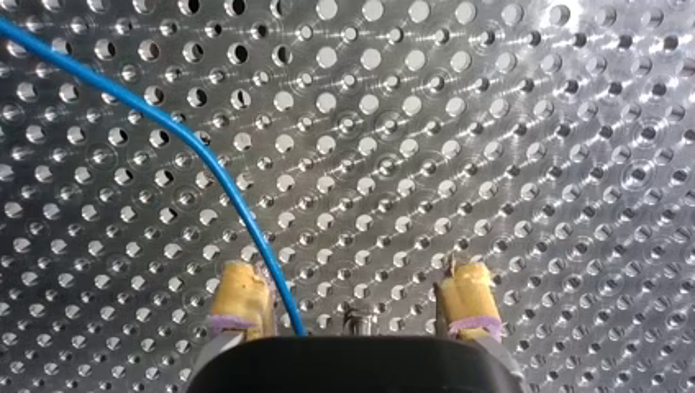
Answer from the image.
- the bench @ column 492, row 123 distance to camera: 0.23 metres
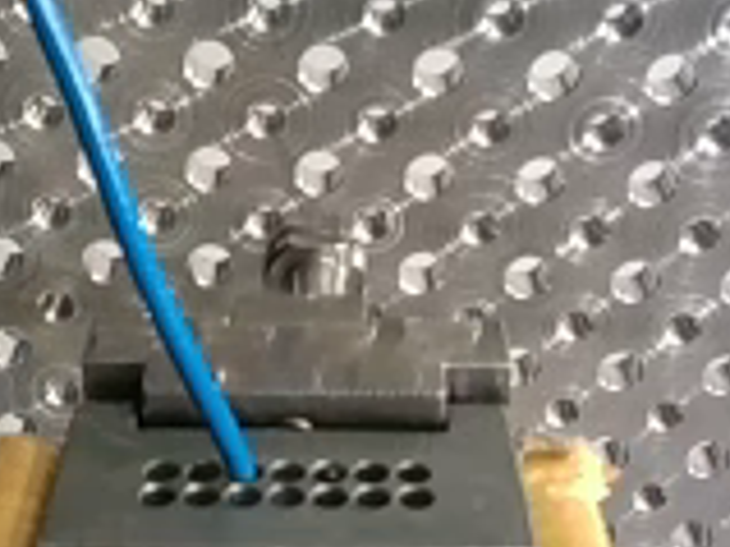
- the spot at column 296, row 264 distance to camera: 0.25 metres
